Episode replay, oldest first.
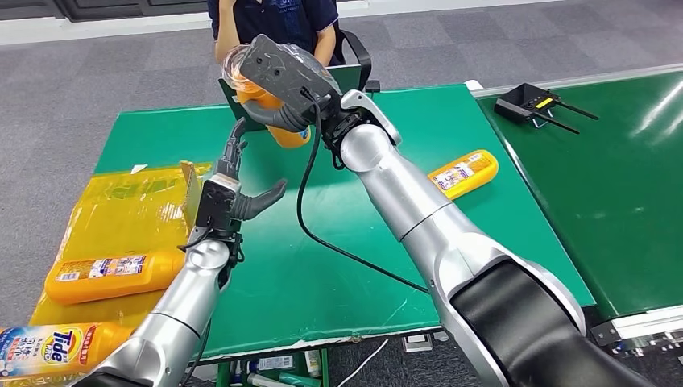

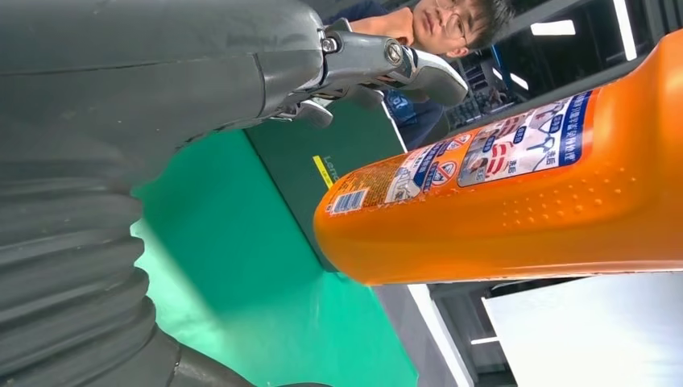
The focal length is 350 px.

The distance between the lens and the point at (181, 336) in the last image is 0.350m.
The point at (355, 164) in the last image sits 0.490m from the camera.
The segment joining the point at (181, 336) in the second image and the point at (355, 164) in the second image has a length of 0.296m.
